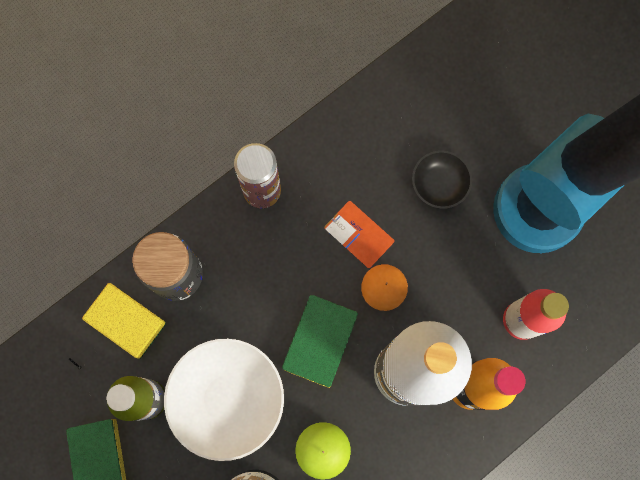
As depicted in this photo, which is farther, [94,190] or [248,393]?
[94,190]

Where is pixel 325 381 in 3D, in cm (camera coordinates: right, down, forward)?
(0.7, 18.5, 105.8)

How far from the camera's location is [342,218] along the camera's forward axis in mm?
1130

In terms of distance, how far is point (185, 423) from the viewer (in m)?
1.051

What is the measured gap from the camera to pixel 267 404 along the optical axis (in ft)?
3.488

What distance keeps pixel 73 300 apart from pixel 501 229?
0.595m

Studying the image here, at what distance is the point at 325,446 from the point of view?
3.297 feet

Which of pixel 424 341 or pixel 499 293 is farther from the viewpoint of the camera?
pixel 499 293

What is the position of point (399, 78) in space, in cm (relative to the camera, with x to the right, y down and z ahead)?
(11.5, -23.5, 117.4)

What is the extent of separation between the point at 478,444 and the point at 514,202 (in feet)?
1.075

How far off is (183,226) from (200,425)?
27.3 cm

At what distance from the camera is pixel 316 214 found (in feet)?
3.715

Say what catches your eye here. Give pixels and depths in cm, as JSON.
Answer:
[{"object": "bottle", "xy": [423, 365], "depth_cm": 80.5}]

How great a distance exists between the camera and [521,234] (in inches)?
42.97

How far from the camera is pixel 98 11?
2000 mm

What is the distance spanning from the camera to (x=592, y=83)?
117.4cm

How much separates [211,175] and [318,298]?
0.902m

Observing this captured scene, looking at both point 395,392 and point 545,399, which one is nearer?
point 395,392
